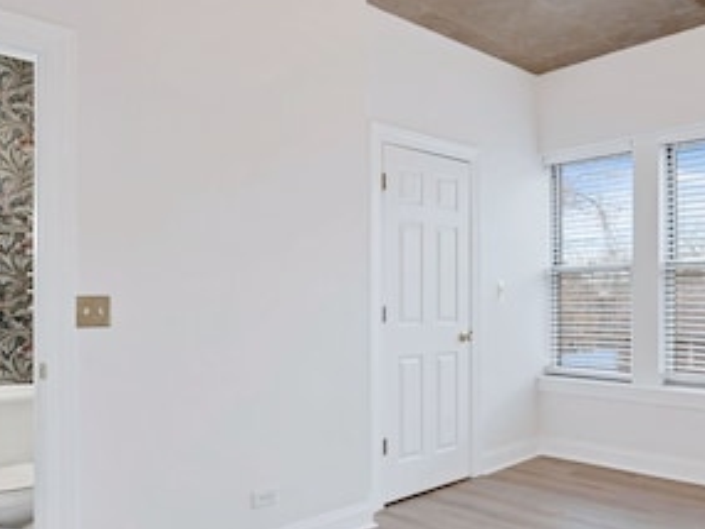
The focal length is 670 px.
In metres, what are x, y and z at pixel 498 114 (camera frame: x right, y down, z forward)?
(1.09, -1.08, 4.73)

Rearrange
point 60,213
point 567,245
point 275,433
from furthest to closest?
point 567,245 > point 275,433 > point 60,213

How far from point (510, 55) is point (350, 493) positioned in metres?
3.13

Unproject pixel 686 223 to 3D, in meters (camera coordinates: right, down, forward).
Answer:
(2.26, -0.28, 4.15)

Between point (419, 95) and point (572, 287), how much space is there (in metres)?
1.90

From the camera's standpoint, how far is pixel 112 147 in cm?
285

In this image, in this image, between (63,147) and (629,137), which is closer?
(63,147)

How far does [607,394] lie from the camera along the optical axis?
4.46 m

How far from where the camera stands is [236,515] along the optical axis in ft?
10.2

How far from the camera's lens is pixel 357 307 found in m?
3.62

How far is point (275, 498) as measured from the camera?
325 centimetres

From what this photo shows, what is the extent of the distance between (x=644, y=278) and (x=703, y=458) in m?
1.25

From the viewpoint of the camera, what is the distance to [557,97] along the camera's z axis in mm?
4880

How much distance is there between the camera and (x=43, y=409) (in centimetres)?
271

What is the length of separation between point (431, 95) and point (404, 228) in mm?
896

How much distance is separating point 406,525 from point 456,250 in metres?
1.79

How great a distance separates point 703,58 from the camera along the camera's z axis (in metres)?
3.96

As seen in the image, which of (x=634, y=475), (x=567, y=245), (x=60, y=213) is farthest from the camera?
(x=567, y=245)

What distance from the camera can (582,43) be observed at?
4346 millimetres

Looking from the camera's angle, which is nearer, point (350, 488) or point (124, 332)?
point (124, 332)

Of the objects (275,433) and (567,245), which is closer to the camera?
(275,433)

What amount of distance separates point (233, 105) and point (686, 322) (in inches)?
122

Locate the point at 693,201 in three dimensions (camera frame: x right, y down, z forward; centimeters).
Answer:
(230, -42, 412)
